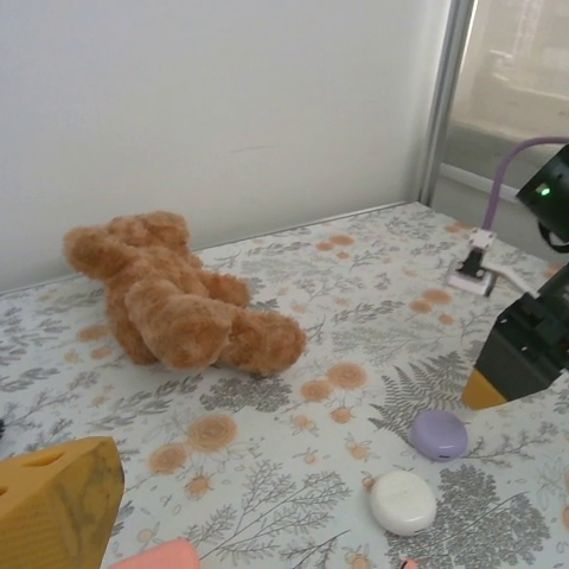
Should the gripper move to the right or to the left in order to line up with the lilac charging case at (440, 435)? right
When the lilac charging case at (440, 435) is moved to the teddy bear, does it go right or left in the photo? left
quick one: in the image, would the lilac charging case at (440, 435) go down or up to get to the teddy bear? up
